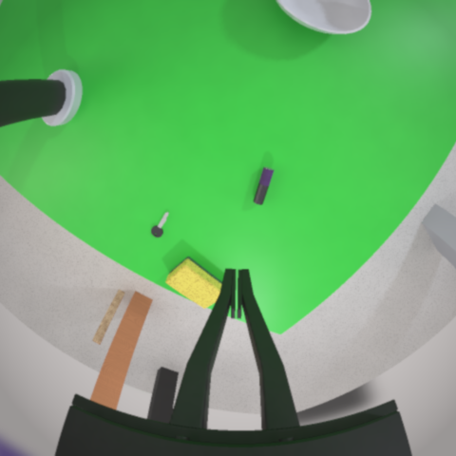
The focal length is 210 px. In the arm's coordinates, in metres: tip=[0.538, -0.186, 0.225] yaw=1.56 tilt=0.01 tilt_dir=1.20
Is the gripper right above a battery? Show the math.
Battery: at (263, 185)
Where the gripper would land: (237, 191)
Gap right in the picture ≈ 0.033 m
Gap up in the picture ≈ 0.014 m
Picture right, in the arm's axes = (cos(yaw), sin(yaw)) = (cos(1.56), sin(1.56)) = (0.011, 1.000)
Picture up, in the arm's axes = (-sin(yaw), cos(yaw)) = (-1.000, 0.011)
Move = gap right · picture right + gap up · picture up = 0.033 · (0.011, 1.000) + 0.014 · (-1.000, 0.011) = (-0.014, 0.033) m
Goal = tip + move = (0.538, -0.186) + (-0.014, 0.033) = (0.524, -0.153) m
Distance to move = √((-0.014)² + 0.033²) = 0.036 m
Lined up (within 0.02 m)? 0.036 ≥ 0.02, so no
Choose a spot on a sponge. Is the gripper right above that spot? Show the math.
Sponge: at (195, 282)
Where the gripper would land: (237, 191)
Gap right in the picture ≈ -0.066 m
Gap up in the picture ≈ -0.145 m
Picture right, in the arm's axes = (cos(yaw), sin(yaw)) = (cos(1.56), sin(1.56)) = (0.011, 1.000)
Picture up, in the arm's axes = (-sin(yaw), cos(yaw)) = (-1.000, 0.011)
Move = gap right · picture right + gap up · picture up = -0.066 · (0.011, 1.000) + (-0.145) · (-1.000, 0.011) = (0.144, -0.068) m
Goal = tip + move = (0.538, -0.186) + (0.144, -0.068) = (0.682, -0.254) m
Distance to move = √(0.144² + (-0.068)²) = 0.159 m
Lined up (within 0.02 m)? 0.159 ≥ 0.02, so no
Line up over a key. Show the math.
Key: at (159, 228)
Where the gripper would land: (237, 191)
Gap right in the picture ≈ -0.119 m
Gap up in the picture ≈ -0.057 m
Picture right, in the arm's axes = (cos(yaw), sin(yaw)) = (cos(1.56), sin(1.56)) = (0.011, 1.000)
Picture up, in the arm's axes = (-sin(yaw), cos(yaw)) = (-1.000, 0.011)
Move = gap right · picture right + gap up · picture up = -0.119 · (0.011, 1.000) + (-0.057) · (-1.000, 0.011) = (0.056, -0.120) m
Goal = tip + move = (0.538, -0.186) + (0.056, -0.120) = (0.594, -0.306) m
Distance to move = √(0.056² + (-0.120)²) = 0.132 m
Lined up before moving (within 0.02 m)? 0.132 ≥ 0.02, so no
